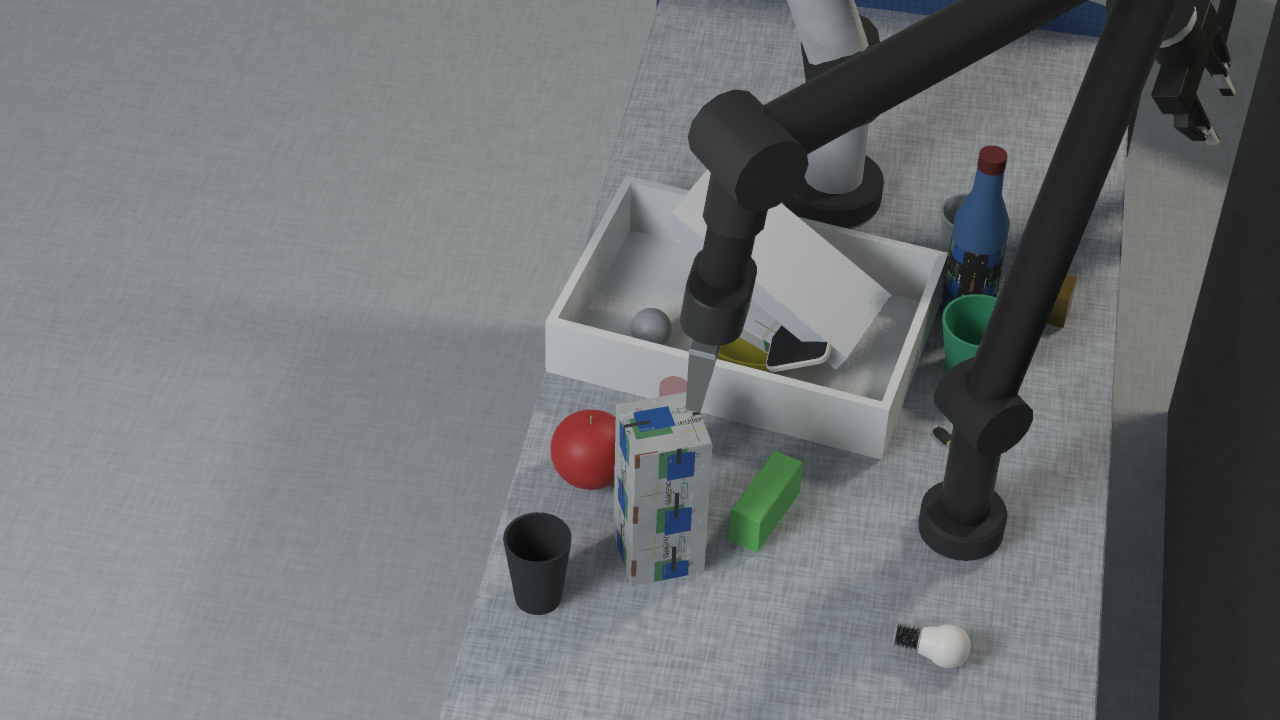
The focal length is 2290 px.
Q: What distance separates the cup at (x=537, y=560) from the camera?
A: Maybe 7.5 ft.
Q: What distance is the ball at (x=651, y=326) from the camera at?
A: About 8.2 ft from the camera.
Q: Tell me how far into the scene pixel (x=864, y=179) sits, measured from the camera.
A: Somewhere near 8.9 ft.
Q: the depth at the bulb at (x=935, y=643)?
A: 7.2 ft or so.
